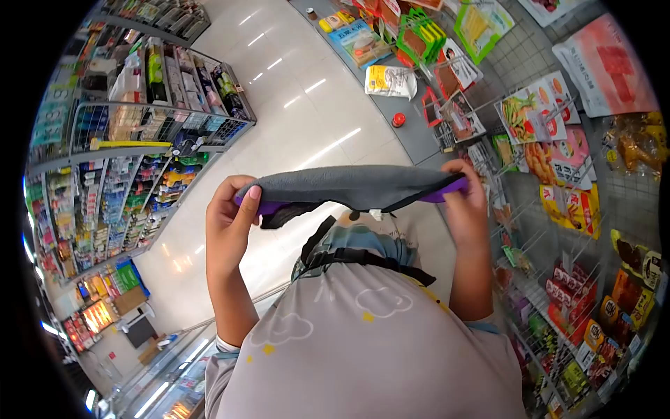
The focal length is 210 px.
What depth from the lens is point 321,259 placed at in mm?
386

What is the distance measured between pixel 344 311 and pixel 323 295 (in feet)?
0.17

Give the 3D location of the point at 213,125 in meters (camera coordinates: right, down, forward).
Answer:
(-0.873, -0.540, 1.083)

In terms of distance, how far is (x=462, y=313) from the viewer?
33.4cm

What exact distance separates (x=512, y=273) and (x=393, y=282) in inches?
49.12

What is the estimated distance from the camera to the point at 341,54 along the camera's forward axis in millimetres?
1185

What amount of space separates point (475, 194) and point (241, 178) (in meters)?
0.31

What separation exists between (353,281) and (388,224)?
0.834ft

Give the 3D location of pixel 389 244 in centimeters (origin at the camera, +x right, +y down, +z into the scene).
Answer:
(7.9, 7.1, 43.1)

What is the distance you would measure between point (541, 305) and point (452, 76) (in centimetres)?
121.6

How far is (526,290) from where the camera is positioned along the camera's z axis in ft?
3.06

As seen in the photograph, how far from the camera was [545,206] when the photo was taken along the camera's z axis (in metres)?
0.52

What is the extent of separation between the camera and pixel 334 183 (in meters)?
0.24

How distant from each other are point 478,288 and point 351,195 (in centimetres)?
26.7

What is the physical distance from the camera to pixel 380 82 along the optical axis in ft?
3.79

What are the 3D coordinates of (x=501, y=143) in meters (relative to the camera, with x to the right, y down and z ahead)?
(0.628, -0.278, 0.700)

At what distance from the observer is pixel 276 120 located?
1.49 meters

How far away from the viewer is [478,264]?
286 millimetres
